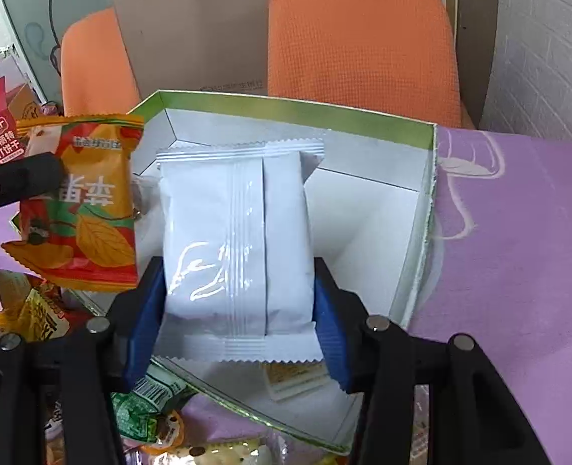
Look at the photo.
Q: Estimate depth: pixel (202, 282). Report lengths in cm.
A: 9.8 cm from the camera.
Q: Estimate depth: pixel (217, 409). Report lengths in cm.
A: 16.1 cm from the camera.
Q: Estimate depth: pixel (330, 290). Report lengths in cm.
A: 10.0 cm from the camera.
